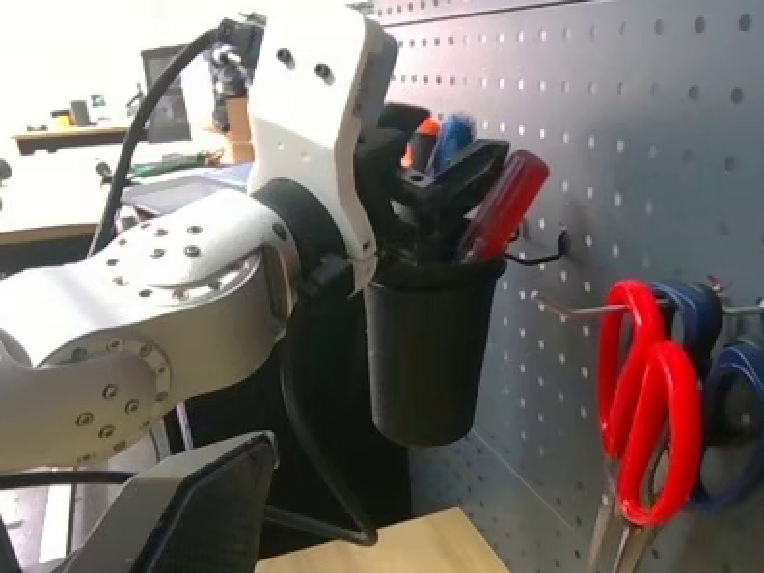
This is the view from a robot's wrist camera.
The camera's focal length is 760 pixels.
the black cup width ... 61 millimetres
